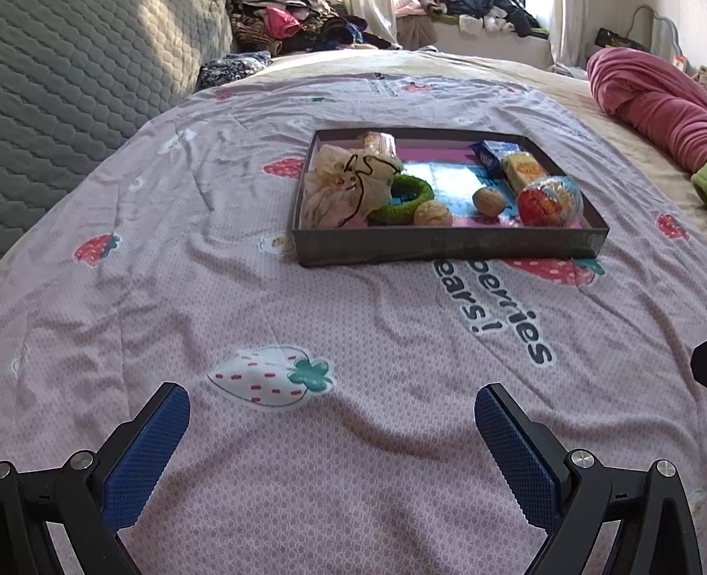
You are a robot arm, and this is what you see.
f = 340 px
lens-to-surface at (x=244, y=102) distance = 63cm
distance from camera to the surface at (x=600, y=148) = 48cm
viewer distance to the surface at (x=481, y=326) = 23cm
